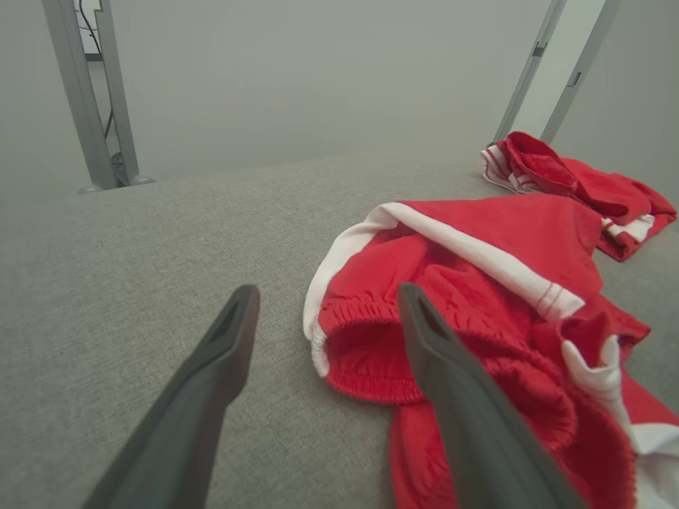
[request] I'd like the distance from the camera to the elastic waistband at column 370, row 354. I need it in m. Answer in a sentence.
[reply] Measured from the camera, the elastic waistband at column 370, row 354 is 0.157 m away.
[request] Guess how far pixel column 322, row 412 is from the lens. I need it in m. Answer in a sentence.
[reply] In camera coordinates, pixel column 322, row 412 has a depth of 0.146 m.
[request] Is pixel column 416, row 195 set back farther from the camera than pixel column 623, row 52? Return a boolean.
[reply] False
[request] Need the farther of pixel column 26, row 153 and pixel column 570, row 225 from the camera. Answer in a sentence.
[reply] Between pixel column 26, row 153 and pixel column 570, row 225, the more distant from the lens is pixel column 26, row 153.
